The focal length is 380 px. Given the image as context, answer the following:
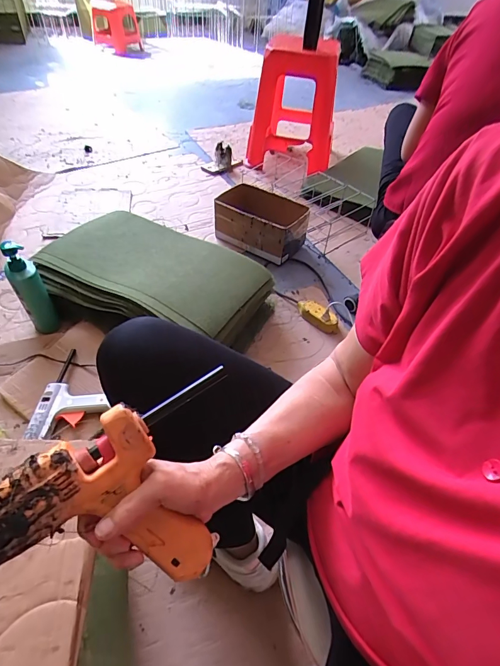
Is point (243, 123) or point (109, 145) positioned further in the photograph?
point (243, 123)

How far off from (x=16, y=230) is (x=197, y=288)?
0.768m

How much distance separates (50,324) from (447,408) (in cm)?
100.1

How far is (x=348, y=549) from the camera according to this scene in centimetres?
35.0

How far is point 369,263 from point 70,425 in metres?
0.720

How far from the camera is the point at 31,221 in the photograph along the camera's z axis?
1.314m

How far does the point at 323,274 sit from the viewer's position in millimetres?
1258

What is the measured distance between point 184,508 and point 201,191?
4.686ft

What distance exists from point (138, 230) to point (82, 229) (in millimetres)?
155

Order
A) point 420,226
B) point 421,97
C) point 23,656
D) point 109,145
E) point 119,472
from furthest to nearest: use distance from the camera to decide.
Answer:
1. point 109,145
2. point 421,97
3. point 23,656
4. point 119,472
5. point 420,226

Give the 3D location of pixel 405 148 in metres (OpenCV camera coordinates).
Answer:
(0.396, -0.472, 0.973)

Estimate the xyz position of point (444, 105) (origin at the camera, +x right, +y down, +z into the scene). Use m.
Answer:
(0.400, -0.468, 0.783)

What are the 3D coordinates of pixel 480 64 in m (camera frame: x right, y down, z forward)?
(0.430, -0.501, 0.711)

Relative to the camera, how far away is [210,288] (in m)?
0.967

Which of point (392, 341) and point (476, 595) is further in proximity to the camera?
point (392, 341)

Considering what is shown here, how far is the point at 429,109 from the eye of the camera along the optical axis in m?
0.901

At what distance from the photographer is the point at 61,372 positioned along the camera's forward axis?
92.3 cm

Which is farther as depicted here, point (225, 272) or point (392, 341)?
point (225, 272)

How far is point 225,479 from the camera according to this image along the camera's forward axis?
350mm

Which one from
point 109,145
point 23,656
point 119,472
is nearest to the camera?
point 119,472

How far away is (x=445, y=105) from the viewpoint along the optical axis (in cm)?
78.0

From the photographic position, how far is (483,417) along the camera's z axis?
0.781ft

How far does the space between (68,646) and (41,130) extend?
6.547 ft
